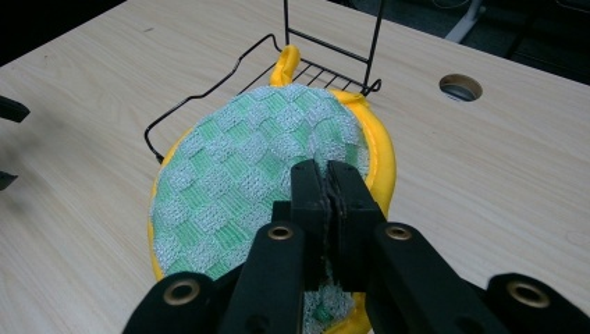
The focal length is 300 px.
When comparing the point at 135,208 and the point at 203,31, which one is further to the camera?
the point at 203,31

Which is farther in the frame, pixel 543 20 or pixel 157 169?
pixel 543 20

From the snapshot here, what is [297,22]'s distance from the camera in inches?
18.23

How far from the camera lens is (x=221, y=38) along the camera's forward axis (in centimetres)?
44.9

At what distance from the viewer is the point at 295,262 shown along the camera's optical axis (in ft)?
0.204

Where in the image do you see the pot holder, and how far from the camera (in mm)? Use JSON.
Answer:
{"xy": [265, 167], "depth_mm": 122}

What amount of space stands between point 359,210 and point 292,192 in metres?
0.020

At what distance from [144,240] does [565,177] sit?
0.402 m

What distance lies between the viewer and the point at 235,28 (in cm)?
46.1

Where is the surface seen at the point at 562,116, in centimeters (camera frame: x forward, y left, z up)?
(33.2, -29.7, 5.6)

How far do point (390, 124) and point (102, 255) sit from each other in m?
0.315

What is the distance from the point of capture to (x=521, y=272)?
0.243 m

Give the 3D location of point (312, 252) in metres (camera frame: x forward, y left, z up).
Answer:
(0.079, -0.005, -0.023)

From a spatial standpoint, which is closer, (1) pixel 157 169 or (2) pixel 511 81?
(1) pixel 157 169

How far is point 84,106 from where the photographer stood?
38.3cm

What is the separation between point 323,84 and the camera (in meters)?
0.380

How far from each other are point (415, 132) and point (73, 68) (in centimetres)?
47.0

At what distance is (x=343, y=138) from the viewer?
12.8 cm
